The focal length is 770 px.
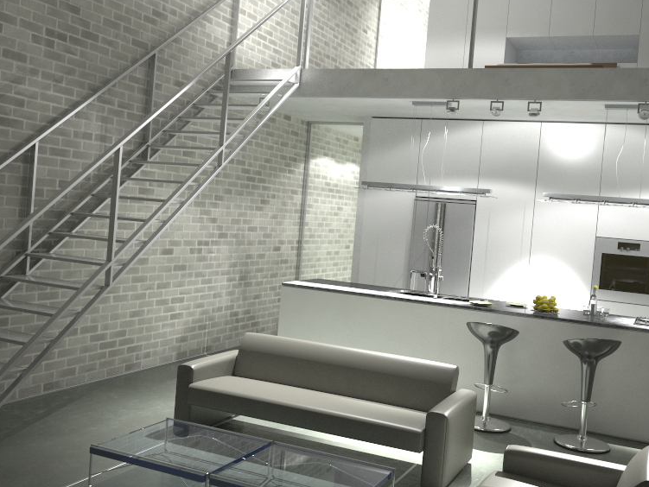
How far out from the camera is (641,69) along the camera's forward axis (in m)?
6.95

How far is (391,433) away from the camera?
5013 mm

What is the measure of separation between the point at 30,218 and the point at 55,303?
1730 mm

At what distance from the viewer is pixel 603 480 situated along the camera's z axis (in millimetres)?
4058

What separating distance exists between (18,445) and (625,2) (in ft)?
30.4

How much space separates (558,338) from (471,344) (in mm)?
796

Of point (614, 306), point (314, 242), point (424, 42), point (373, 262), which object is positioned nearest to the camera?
point (614, 306)

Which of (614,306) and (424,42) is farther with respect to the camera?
(424,42)

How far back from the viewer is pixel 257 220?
9.69m

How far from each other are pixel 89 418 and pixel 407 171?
5002mm

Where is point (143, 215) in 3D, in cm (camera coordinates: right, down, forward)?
(-180, -28, 759)

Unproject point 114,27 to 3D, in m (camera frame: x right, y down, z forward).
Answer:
(-1.92, -1.98, 6.95)

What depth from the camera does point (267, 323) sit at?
33.4 ft

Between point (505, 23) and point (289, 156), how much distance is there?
3782mm

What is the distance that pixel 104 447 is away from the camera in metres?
4.55

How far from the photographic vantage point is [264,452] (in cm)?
472

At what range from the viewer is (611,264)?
8.48 meters

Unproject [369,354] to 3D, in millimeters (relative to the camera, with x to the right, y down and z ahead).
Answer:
(344, 850, 5894)

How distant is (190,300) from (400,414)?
3799mm

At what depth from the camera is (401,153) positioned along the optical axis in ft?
31.1

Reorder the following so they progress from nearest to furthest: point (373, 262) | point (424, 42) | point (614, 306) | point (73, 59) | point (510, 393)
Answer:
point (73, 59), point (510, 393), point (614, 306), point (373, 262), point (424, 42)

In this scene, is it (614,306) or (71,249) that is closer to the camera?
(71,249)

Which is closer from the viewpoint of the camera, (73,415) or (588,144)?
(73,415)
